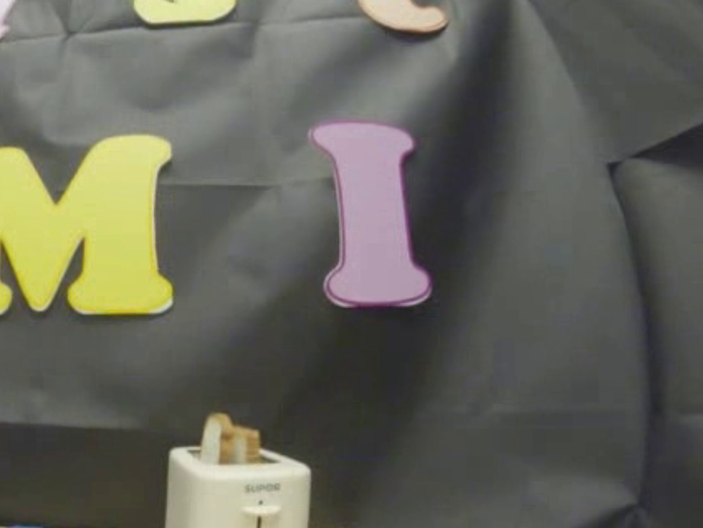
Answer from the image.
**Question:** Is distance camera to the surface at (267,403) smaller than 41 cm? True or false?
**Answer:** False

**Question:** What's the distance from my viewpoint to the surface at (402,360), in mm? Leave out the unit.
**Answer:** 721

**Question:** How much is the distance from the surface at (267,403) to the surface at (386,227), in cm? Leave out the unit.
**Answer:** 31.5

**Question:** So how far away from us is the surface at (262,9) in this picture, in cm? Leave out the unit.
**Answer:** 91.2

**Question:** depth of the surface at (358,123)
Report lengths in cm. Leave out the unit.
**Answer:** 78.2

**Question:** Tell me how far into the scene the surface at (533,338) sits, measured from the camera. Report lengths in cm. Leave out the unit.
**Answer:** 72.1

